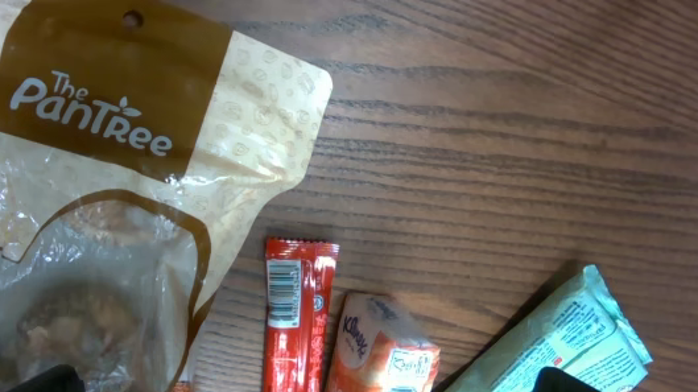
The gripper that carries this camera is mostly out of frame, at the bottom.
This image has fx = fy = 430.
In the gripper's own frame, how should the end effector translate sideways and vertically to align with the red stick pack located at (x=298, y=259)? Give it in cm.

0.1 left / 2.2 down

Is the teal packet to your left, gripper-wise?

Nope

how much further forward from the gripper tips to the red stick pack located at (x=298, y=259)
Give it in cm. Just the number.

10.1

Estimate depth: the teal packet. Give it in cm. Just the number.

22.4

